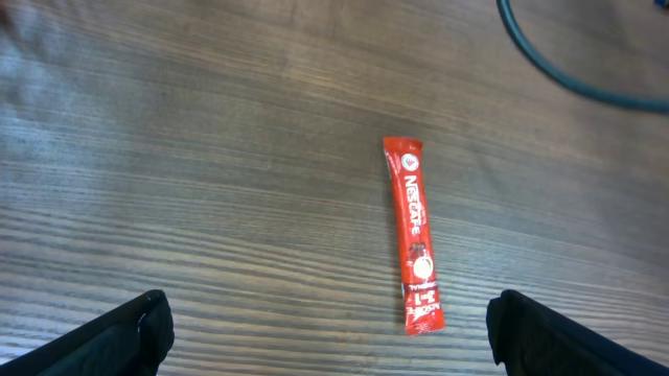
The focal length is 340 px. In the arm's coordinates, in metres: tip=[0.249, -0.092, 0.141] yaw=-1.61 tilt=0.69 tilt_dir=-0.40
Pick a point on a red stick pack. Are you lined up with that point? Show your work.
Red stick pack: pixel (402, 147)
Going straight down, the gripper lands at: (272, 274)
Offset right in the image ≈ 0.100 m
Offset up in the image ≈ 0.100 m
Image right, in the arm's axes = (cos(yaw), sin(yaw)) = (cos(-1.61), sin(-1.61)) = (-0.039, -0.999)
Image up, in the arm's axes = (-sin(yaw), cos(yaw)) = (0.999, -0.039)
Move = offset right * image right + offset up * image up = 0.100 * (-0.039, -0.999) + 0.100 * (0.999, -0.039) = (0.096, -0.104) m
Goal = tip + move = (0.249, -0.092) + (0.096, -0.104) = (0.345, -0.196) m
Length of the move = sqrt(0.096^2 + (-0.104)^2) = 0.142 m
Lined up (within 0.02 m)? 0.142 >= 0.02, so no
